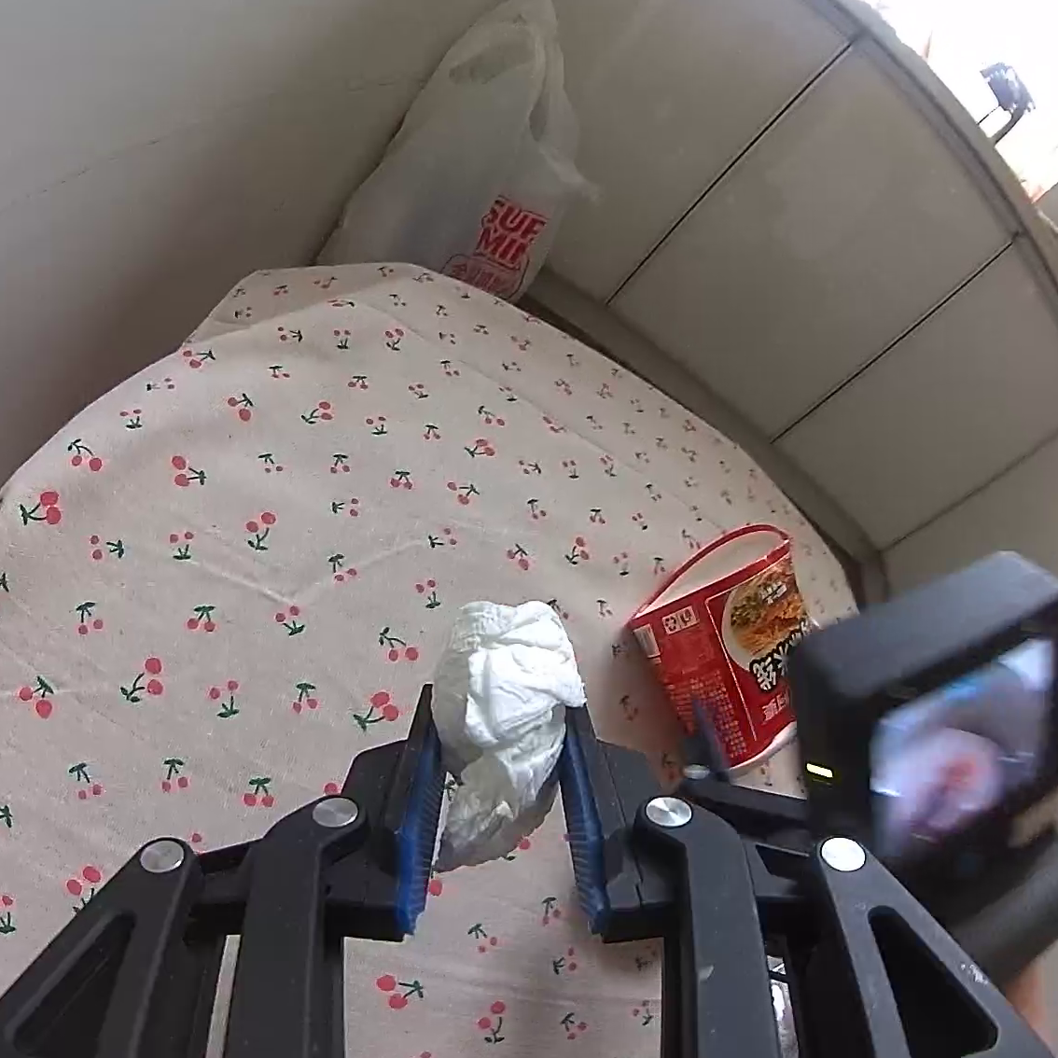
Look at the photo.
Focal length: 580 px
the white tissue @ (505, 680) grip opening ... 2 cm
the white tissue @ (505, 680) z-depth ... 10 cm
